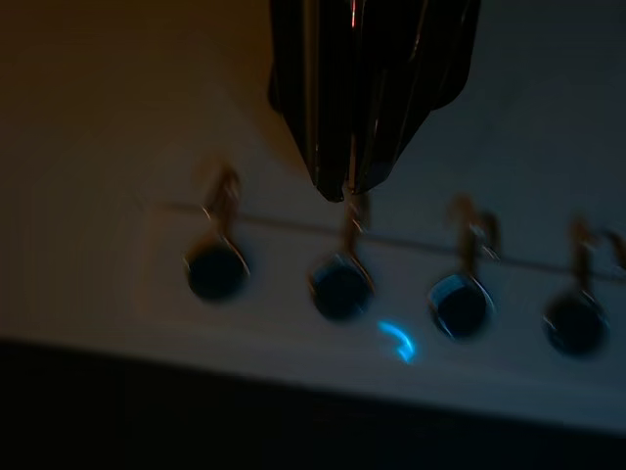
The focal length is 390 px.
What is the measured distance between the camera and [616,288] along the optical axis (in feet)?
0.43

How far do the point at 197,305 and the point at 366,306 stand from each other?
0.187ft

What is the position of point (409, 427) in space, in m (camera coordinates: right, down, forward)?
(0.033, 0.064, 0.132)

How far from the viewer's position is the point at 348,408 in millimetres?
132

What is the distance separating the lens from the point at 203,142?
0.13m

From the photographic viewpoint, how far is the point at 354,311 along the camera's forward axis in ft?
0.42

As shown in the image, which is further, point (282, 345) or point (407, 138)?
point (282, 345)

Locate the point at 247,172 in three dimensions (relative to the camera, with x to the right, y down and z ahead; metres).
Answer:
(-0.021, -0.022, 0.128)

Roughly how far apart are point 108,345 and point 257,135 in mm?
88

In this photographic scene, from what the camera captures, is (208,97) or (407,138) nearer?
(407,138)

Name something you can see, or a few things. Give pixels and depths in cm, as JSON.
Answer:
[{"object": "hooks", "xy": [342, 285], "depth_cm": 12.9}]

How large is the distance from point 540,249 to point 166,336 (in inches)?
5.12

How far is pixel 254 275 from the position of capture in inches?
5.10

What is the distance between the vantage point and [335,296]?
0.13 meters

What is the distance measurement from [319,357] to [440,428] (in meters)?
0.05

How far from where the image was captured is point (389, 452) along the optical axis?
0.13 meters

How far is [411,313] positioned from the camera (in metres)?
0.13
